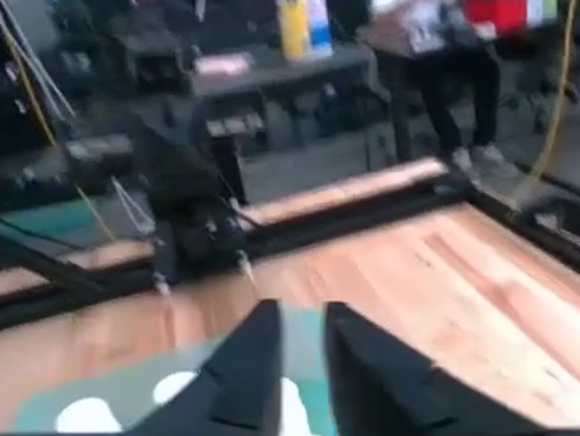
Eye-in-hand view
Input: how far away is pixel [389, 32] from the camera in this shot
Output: Around 264cm.
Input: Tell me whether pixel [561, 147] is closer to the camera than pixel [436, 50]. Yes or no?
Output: no
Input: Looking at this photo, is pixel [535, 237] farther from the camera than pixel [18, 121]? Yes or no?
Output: no
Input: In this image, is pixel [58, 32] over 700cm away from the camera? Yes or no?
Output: no
